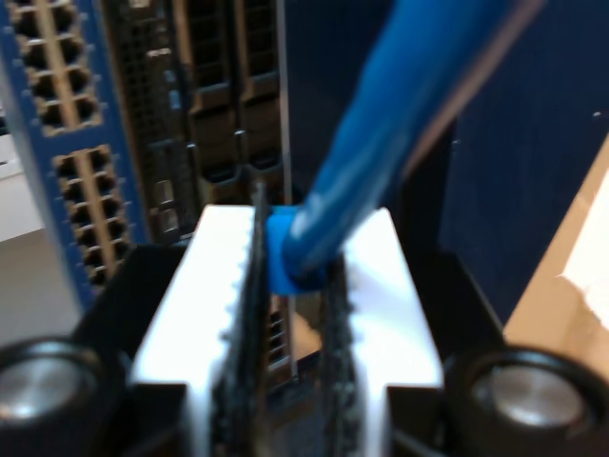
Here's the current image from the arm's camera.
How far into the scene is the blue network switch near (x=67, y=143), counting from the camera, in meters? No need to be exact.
0.27m

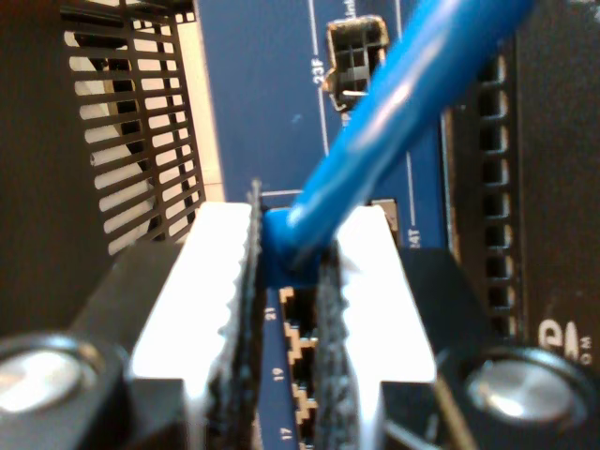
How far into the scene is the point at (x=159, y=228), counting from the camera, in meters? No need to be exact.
0.49m

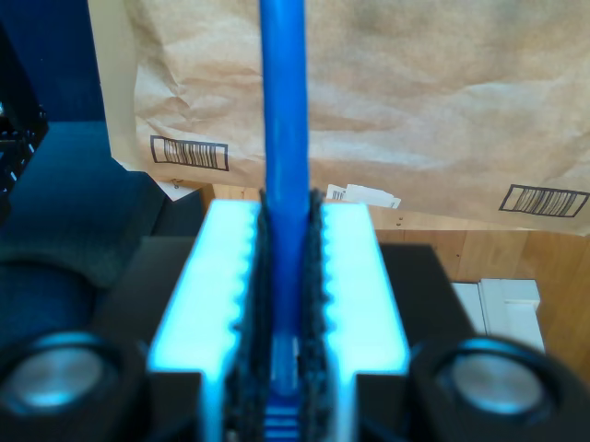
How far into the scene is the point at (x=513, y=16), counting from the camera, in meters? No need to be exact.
0.47m

